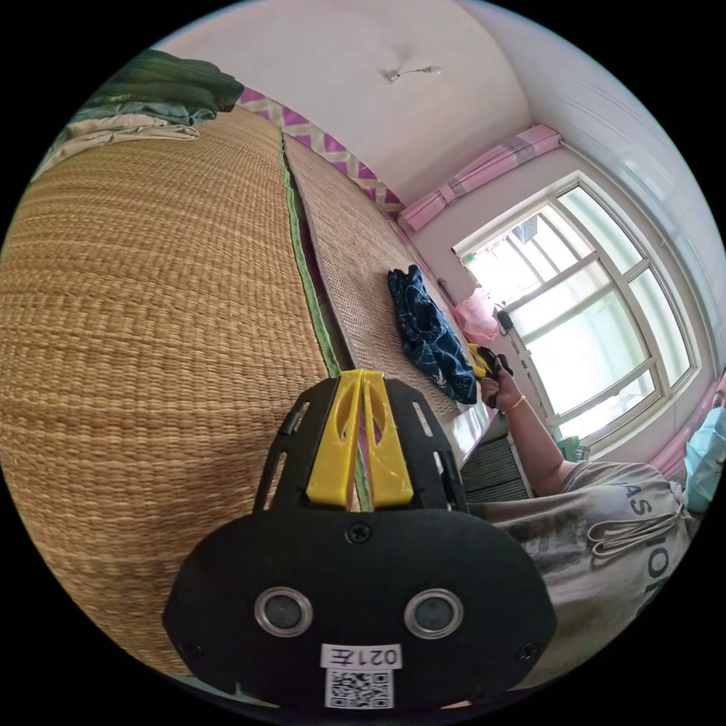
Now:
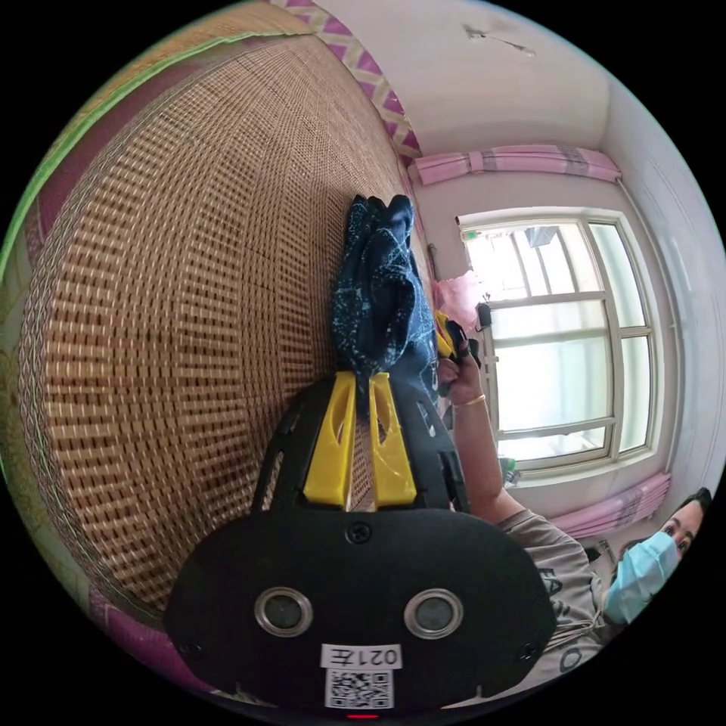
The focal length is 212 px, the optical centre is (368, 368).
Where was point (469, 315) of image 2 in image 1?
[490, 324]
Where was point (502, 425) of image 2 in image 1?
[557, 409]
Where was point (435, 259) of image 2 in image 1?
[447, 288]
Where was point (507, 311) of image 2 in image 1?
[526, 307]
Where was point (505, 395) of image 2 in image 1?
[551, 382]
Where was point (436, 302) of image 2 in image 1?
[459, 323]
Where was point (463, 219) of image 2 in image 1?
[457, 247]
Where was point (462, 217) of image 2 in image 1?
[456, 246]
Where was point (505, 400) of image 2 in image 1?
[552, 386]
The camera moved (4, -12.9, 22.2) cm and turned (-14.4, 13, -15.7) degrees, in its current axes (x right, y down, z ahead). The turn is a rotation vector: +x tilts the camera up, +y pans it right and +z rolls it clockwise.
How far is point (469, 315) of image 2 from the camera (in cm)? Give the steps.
Match in image 1: (490, 324)
Lens distortion: too large to triangulate
Depth by eye ~ 116.1 cm
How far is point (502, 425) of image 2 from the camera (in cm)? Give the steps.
Match in image 1: (557, 409)
Lens distortion: too large to triangulate
Depth by eye ~ 148.9 cm
